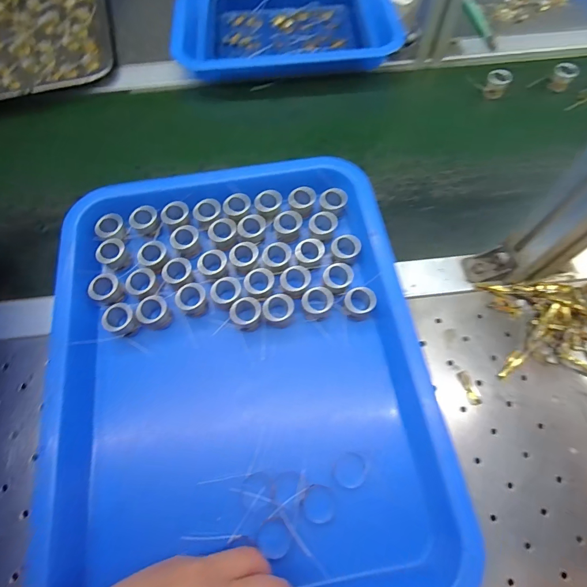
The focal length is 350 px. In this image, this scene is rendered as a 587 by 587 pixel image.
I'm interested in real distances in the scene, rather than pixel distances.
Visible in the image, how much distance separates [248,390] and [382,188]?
10.26 inches

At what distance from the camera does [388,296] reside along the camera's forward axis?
308 millimetres

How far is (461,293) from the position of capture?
339mm

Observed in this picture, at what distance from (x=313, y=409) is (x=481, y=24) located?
0.570 meters

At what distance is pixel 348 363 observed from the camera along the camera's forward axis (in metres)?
0.302

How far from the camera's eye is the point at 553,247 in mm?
284

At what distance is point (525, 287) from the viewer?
339mm

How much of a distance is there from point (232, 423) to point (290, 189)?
0.228 meters

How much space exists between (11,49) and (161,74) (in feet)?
0.656

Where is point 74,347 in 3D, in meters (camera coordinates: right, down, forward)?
(-0.184, 0.046, 0.297)

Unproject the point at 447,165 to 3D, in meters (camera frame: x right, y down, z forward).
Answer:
(0.179, -0.149, 0.412)

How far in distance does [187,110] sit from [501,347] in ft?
1.433

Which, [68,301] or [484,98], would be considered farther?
[484,98]

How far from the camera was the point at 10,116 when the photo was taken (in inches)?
16.51

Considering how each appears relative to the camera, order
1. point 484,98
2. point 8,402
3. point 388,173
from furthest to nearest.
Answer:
point 484,98, point 388,173, point 8,402

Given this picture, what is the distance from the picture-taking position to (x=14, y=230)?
379 mm

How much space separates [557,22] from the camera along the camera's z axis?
0.495m

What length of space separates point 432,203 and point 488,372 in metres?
0.189

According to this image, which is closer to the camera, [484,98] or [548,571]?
[548,571]

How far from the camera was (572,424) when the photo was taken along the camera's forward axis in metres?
0.296

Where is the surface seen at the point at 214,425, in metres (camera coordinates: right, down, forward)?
(-0.066, 0.110, 0.297)

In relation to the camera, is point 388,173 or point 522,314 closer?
point 522,314

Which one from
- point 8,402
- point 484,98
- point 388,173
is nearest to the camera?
point 8,402
